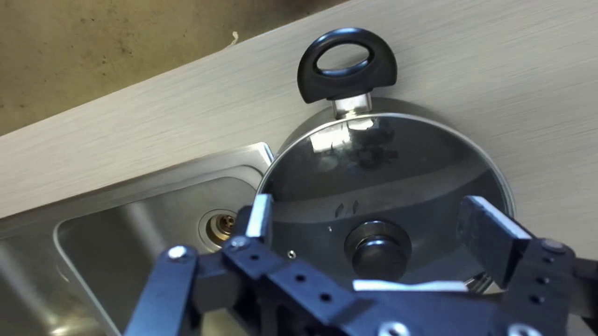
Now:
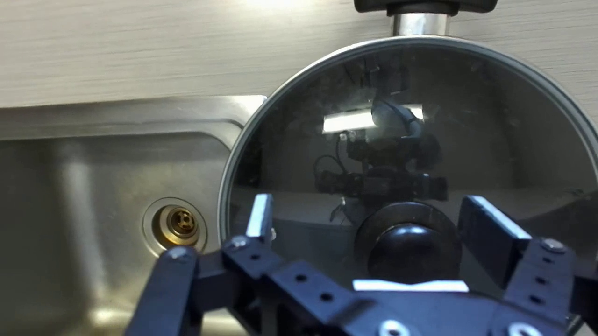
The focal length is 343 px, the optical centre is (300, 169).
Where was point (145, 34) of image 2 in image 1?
[161, 120]
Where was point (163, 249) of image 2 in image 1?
[221, 248]
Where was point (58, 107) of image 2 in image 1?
[117, 184]
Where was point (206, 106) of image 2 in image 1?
[222, 159]
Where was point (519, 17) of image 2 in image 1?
[436, 39]
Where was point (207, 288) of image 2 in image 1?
on the gripper
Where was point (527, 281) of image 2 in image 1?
on the gripper
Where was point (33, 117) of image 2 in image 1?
[102, 196]
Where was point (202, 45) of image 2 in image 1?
[205, 117]
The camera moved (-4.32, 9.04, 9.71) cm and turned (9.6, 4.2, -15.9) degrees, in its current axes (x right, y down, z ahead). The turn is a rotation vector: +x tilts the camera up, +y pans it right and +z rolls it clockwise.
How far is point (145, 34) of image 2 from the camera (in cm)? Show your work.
Same point in image 1: (161, 120)
Lens distortion: small
With the camera's turn undone = (161, 120) rotated by (-9.6, -4.2, 15.9) degrees = (145, 136)
Disparity in y = 136 - 34 = 102 px
Pixels from centre = 136 - 169 = -33 px
Depth = (focal length · move down - pixels from centre · move ahead) / disparity = (343 · 9.04 - (-33) · 9.71) / 102 = (3100.72 - (-320.43)) / 102 = 3421.15 / 102 = 33.5 cm
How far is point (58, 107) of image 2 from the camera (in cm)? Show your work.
Same point in image 1: (117, 184)
Lens distortion: small
With the camera's turn undone = (117, 184) rotated by (-9.6, -4.2, 15.9) degrees = (77, 186)
Disparity in y = 186 - 107 = 79 px
Pixels from centre = 186 - 169 = 17 px
Depth = (focal length · move down - pixels from centre · move ahead) / disparity = (343 · 9.04 - 17 · 9.71) / 79 = (3100.72 - 165.07) / 79 = 2935.65 / 79 = 37.2 cm
